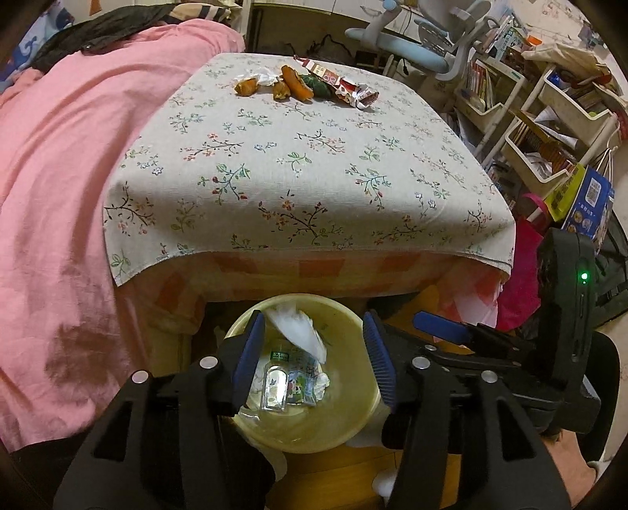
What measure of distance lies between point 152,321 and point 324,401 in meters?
0.36

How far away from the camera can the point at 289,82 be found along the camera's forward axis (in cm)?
29.2

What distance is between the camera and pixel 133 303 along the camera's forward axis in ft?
0.62

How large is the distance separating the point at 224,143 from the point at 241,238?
0.10 metres

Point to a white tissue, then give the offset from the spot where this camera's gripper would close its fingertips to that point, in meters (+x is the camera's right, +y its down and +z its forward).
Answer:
[298,330], offset (-0.019, 0.071, 0.199)

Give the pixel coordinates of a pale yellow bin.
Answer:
(353, 428)

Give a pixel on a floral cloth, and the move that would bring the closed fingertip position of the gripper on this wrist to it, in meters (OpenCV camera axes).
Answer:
(306, 169), offset (-0.005, -0.110, 0.073)

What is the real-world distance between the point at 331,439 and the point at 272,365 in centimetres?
23.8

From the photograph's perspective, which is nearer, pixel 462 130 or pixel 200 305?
pixel 200 305

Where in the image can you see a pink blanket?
(55, 188)

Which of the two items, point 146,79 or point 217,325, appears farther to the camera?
point 217,325

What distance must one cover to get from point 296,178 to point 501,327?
0.84 metres

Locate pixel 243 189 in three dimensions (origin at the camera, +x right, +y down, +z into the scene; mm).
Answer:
(-55, -53, 186)

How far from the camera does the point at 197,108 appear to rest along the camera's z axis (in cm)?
23.8

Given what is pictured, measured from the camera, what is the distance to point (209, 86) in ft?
0.92

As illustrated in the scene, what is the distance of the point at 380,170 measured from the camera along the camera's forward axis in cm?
23.1

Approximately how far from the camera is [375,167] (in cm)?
23.3

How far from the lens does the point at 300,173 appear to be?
0.650 feet

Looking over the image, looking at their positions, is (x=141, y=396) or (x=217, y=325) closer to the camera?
(x=141, y=396)

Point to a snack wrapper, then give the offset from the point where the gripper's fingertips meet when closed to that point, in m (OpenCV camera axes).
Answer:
(342, 84), offset (0.049, -0.311, 0.191)

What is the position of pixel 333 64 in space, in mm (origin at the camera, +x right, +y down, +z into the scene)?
(51, -473, 465)

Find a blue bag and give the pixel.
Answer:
(589,204)

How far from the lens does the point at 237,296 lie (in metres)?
0.41
